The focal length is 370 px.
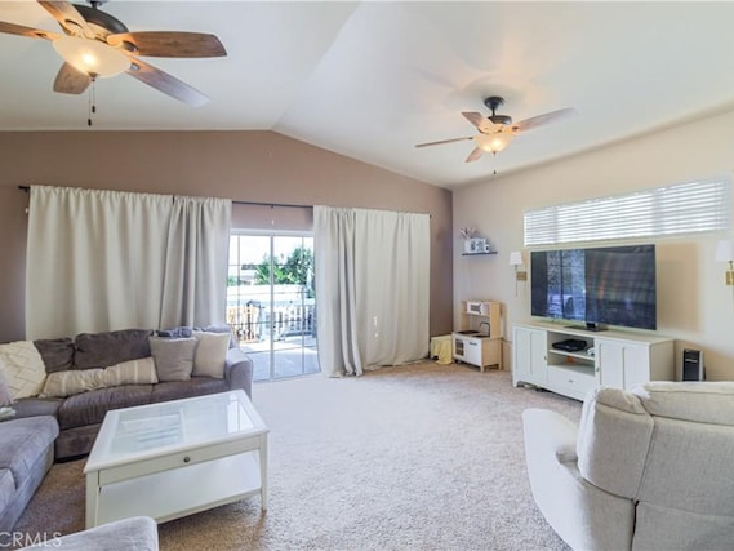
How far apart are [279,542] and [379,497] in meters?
0.63

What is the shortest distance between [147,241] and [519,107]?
12.9 feet

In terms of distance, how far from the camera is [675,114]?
3141mm

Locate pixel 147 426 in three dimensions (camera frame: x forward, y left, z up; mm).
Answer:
(2303, 1343, -926)

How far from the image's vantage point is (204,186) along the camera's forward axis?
4322 millimetres

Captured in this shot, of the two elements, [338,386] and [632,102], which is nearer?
[632,102]

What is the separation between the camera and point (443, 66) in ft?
9.27

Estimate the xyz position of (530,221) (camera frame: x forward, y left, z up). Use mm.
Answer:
(4767, -2146, 708)

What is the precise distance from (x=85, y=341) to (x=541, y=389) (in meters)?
4.57

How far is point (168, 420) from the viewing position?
94.6 inches

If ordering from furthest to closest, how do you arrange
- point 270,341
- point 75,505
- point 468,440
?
point 270,341 > point 468,440 > point 75,505

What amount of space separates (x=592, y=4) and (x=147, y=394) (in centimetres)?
405

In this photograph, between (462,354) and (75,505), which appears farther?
(462,354)

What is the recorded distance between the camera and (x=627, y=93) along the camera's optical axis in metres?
2.90

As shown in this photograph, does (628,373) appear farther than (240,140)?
No

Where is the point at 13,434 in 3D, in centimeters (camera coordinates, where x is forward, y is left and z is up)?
(218, 203, -91)

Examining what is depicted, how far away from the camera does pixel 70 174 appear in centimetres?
374

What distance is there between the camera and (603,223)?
4.00 meters

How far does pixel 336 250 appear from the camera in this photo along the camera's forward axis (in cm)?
497

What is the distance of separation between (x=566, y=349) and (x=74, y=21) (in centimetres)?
457

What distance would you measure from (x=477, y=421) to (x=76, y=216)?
4.29 metres

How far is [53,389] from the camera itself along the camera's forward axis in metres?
2.94

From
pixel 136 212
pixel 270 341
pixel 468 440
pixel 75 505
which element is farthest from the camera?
pixel 270 341
